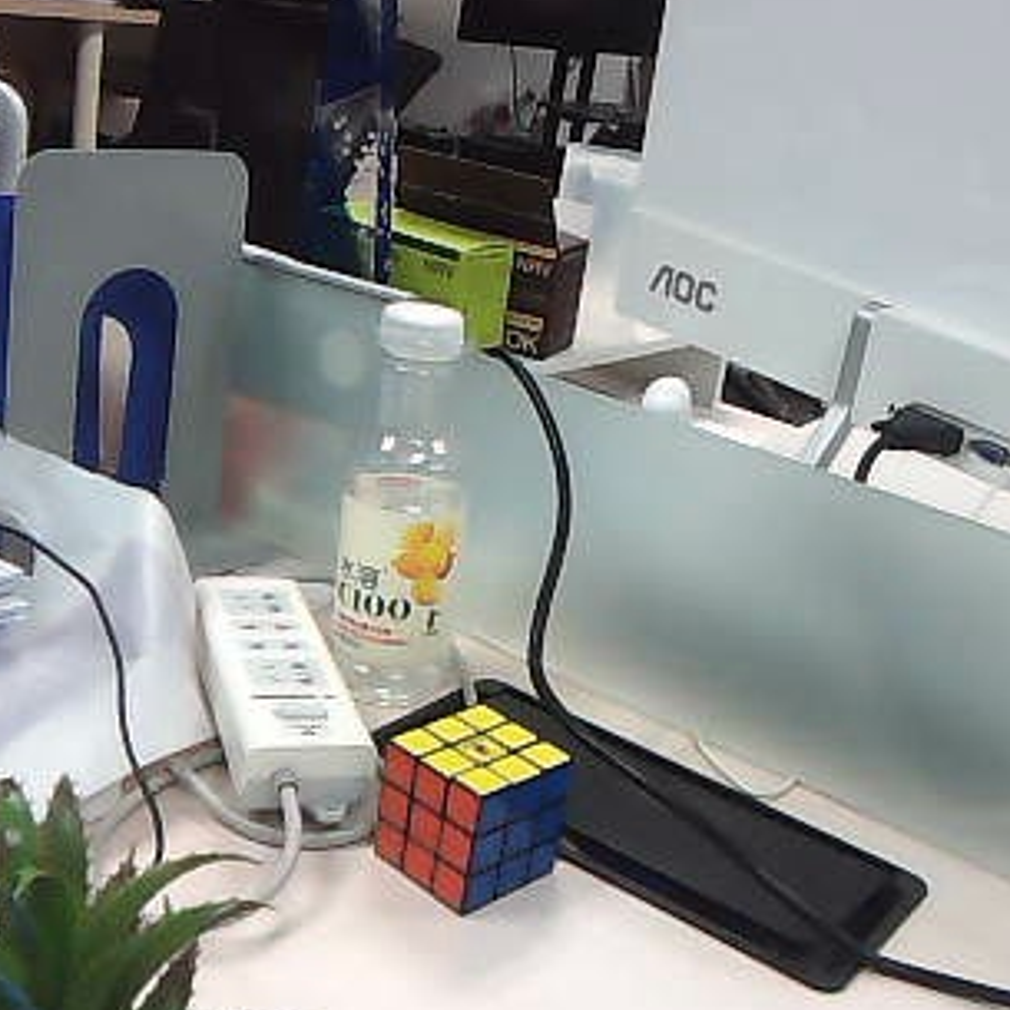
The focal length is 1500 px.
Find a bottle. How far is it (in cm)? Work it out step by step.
Pixel: (399, 554)
Edge pixels: (391, 708), (409, 304)
Apparent span = √((409 - 391)² + (708 - 304)²) = 404 px
True span ≈ 20.4 cm
Distance from the camera = focal length × true span / apparent span = 1500 × 20.4 / 404 = 75.7 cm
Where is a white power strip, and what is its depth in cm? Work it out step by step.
Pixel: (279, 703)
Edge pixels: (212, 712), (340, 676)
Apparent span = √((340 - 212)² + (712 - 676)²) = 133 px
True span ≈ 6.1 cm
Distance from the camera = focal length × true span / apparent span = 1500 × 6.1 / 133 = 68.8 cm
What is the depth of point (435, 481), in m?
0.744
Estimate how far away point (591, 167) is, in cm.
118.6
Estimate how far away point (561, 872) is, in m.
0.662
